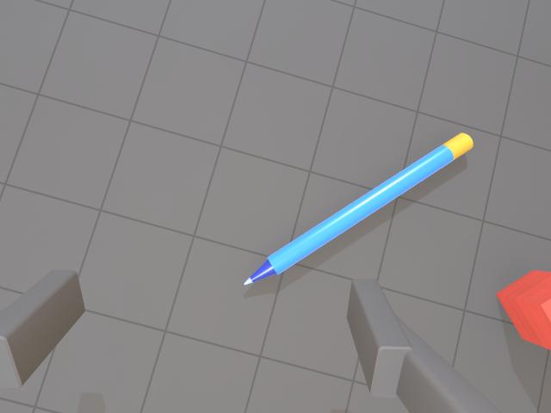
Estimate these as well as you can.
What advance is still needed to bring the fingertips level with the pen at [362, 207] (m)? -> approximately 0.049m
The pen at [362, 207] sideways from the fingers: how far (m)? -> right by 0.067m
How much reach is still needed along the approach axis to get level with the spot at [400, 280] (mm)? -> approximately 43mm
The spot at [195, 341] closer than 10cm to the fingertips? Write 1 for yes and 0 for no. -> 1
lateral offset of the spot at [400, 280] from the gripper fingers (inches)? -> right by 3.5in
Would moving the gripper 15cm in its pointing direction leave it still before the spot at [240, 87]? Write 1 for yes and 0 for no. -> 0
